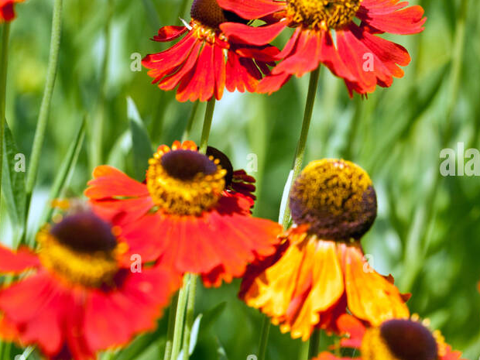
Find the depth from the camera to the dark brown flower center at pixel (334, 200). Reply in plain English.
Estimated at 0.387 m.
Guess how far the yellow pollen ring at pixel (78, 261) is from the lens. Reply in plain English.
Roughly 0.344 m.
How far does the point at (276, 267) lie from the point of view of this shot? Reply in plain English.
About 0.393 m from the camera.
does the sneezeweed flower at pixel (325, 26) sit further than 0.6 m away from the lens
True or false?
False
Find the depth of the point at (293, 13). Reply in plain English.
It's 0.420 m away.
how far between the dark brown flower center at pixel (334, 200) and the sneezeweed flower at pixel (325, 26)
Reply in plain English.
0.051 m
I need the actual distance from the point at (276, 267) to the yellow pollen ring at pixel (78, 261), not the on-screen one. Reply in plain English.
Close to 0.066 m.
